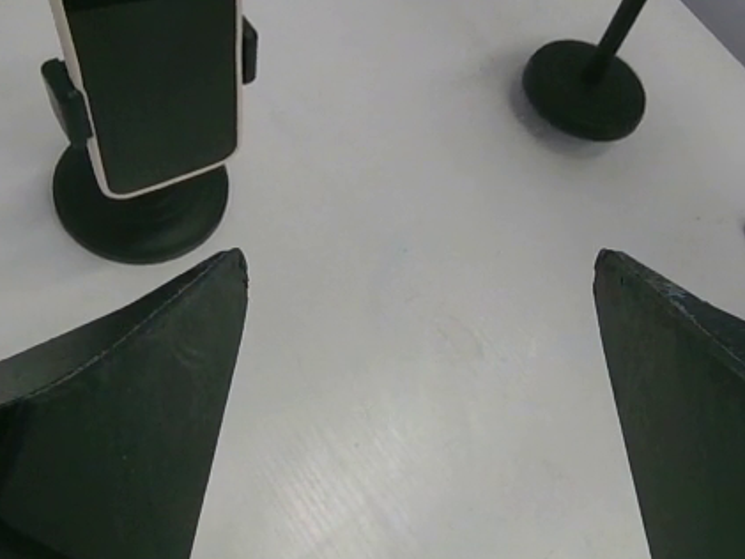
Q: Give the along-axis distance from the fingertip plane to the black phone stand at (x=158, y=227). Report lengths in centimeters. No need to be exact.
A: 18 cm
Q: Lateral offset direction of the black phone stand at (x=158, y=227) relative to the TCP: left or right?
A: Left
